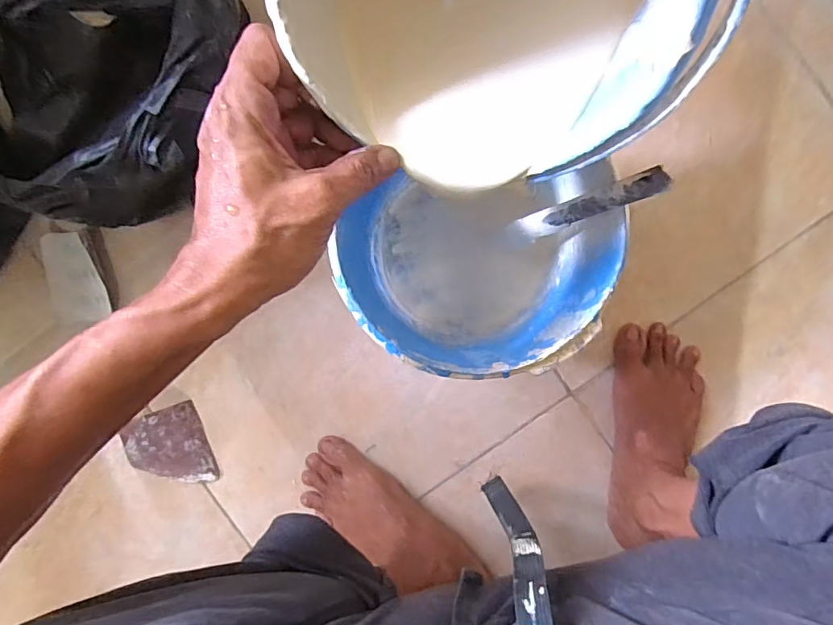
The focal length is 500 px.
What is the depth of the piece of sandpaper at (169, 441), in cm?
54.7
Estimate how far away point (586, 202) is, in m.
0.38
